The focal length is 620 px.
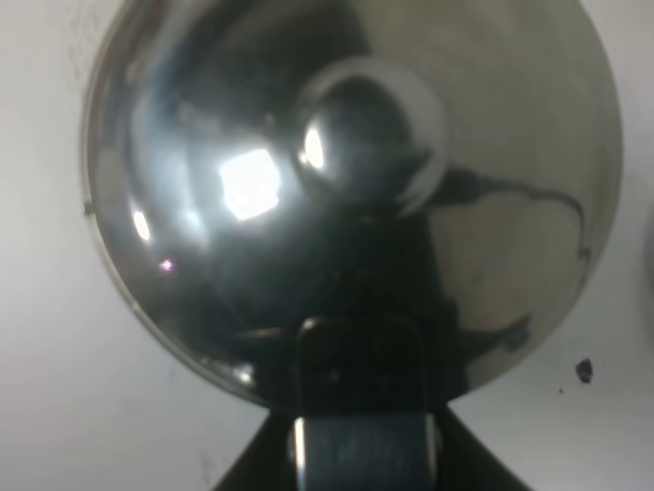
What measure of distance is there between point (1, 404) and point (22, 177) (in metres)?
0.10

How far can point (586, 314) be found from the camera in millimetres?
284

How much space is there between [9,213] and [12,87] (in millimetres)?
54

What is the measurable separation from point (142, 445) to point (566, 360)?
0.636ft

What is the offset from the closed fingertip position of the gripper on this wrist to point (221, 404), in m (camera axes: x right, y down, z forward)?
(-0.051, 0.040, 0.158)

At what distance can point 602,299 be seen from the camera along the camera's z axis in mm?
284

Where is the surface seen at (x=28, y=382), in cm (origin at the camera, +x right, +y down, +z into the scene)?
(-13.2, 5.9, 27.5)

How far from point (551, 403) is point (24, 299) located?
23.9 cm

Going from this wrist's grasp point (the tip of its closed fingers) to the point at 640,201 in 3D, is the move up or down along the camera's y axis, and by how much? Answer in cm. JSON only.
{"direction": "up", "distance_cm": 5.0}

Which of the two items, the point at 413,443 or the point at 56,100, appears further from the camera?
the point at 56,100

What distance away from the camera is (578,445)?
286 mm

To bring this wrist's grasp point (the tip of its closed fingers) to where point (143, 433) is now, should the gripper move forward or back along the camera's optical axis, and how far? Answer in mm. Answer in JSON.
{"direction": "forward", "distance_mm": 158}

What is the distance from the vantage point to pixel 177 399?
27.8 centimetres

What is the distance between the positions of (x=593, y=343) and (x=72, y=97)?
0.839 feet

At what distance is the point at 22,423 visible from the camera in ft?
0.90

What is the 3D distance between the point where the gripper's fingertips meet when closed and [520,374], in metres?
0.19

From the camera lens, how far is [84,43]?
0.896 ft

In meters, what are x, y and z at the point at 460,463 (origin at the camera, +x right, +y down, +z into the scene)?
(0.018, 0.029, 0.085)

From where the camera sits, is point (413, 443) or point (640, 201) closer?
point (413, 443)

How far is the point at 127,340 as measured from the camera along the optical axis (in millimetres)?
276

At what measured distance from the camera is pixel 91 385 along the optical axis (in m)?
0.28

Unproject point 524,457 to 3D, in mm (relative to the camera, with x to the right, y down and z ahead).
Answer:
(88, 96, 285)

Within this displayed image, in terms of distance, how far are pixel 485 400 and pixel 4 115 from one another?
24.6 centimetres

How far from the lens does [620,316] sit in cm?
28.5
